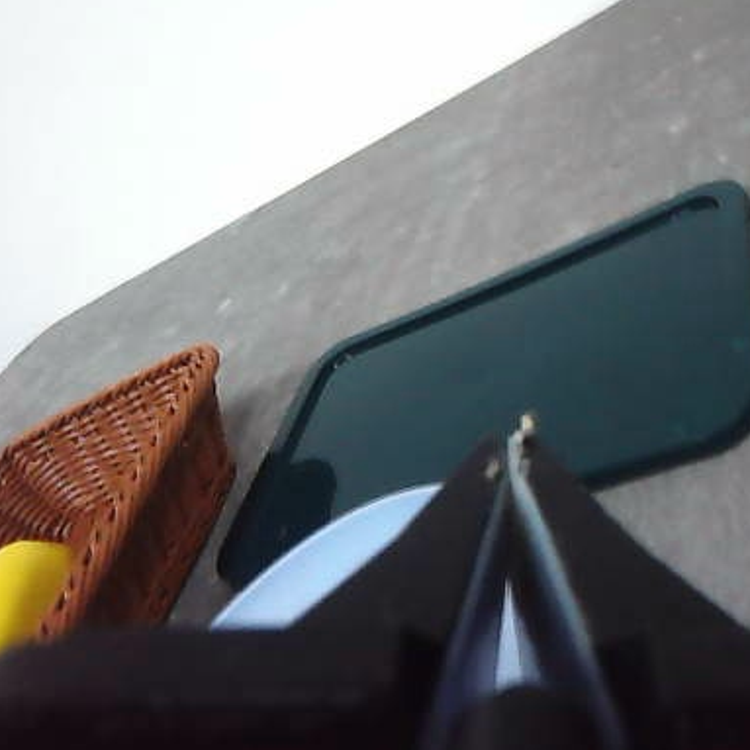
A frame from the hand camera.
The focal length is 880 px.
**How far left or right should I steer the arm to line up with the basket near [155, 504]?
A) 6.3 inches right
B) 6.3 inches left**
B)

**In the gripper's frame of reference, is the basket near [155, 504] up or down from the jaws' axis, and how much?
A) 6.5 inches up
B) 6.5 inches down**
B)

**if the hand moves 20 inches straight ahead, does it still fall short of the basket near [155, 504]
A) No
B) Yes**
A)

